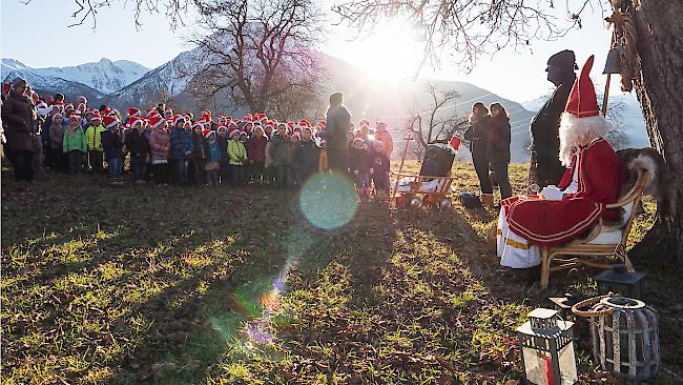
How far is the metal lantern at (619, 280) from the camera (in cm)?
346.3
